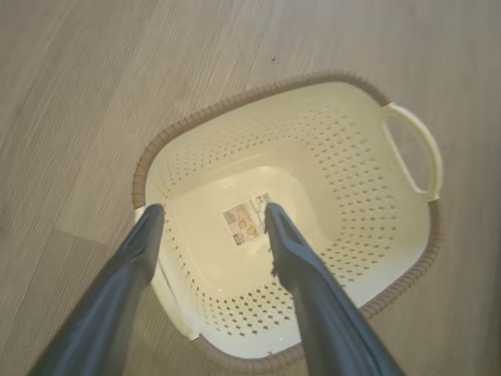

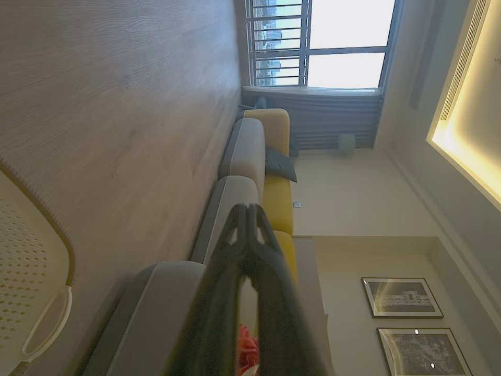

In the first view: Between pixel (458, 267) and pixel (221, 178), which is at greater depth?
pixel (458, 267)

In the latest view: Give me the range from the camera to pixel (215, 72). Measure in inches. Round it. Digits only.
83

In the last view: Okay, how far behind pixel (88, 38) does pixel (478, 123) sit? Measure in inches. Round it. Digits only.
87

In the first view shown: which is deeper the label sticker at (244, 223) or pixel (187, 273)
label sticker at (244, 223)

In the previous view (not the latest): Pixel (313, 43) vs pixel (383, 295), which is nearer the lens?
pixel (383, 295)

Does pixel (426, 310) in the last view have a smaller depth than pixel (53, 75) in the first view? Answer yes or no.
No.

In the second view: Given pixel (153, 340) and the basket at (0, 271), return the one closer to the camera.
basket at (0, 271)

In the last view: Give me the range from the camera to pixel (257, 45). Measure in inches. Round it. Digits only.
146

